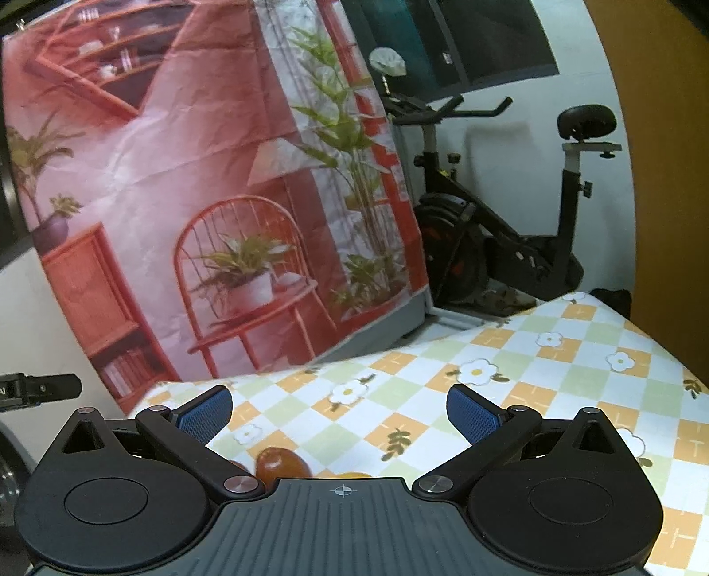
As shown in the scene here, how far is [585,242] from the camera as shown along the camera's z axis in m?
1.06

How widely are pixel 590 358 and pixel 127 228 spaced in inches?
39.57

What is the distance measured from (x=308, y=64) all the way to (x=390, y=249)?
76.7 cm

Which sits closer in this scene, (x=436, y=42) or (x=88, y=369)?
(x=88, y=369)

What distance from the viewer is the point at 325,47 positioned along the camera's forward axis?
927mm

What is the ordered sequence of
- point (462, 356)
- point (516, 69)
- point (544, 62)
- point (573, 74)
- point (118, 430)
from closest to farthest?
point (118, 430)
point (462, 356)
point (573, 74)
point (544, 62)
point (516, 69)

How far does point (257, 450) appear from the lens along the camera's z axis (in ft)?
1.32

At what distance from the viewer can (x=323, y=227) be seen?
1075 millimetres

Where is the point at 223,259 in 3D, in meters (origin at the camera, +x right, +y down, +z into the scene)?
(-0.334, -0.145, 0.902)

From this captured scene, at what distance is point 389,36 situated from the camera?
1.42 meters

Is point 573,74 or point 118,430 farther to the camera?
point 573,74

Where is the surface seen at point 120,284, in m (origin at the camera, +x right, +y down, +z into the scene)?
(-0.581, -0.067, 0.736)

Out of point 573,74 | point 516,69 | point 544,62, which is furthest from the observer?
point 516,69

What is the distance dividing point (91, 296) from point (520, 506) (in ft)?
3.10

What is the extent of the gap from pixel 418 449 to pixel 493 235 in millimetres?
1033

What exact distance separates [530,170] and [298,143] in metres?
0.93

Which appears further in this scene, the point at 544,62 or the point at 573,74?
the point at 544,62

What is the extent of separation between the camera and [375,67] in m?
1.36

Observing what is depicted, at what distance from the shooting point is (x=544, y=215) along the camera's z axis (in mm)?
1145

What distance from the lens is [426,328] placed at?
145.8 centimetres

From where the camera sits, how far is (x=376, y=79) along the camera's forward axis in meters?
1.37

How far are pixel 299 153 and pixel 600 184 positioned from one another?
1.13 meters

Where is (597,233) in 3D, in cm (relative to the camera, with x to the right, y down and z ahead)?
(103.4, -30.8, 100.5)
